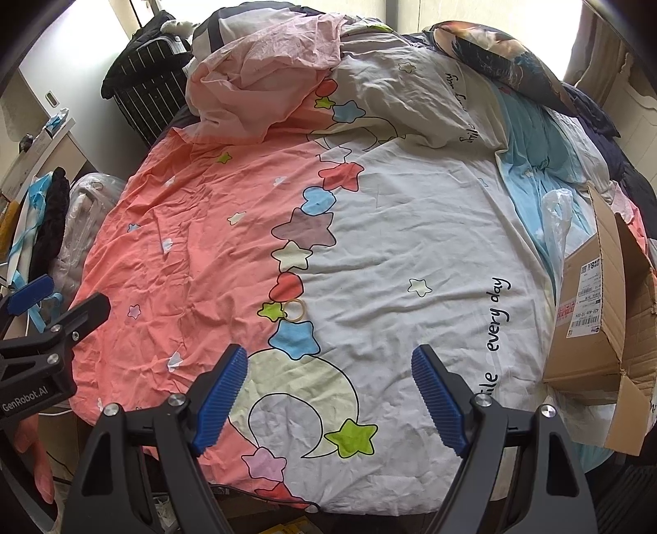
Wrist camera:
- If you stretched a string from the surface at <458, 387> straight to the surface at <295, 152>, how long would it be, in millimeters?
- ~469 mm
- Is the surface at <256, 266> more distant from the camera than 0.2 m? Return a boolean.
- true
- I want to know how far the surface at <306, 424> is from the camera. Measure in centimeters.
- It's about 27.8 cm away.
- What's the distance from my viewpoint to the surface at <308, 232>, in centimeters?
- 37.3 cm.
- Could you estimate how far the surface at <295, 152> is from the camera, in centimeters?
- I'd say 43.5 cm.
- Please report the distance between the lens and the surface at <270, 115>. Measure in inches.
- 16.4 in from the camera.
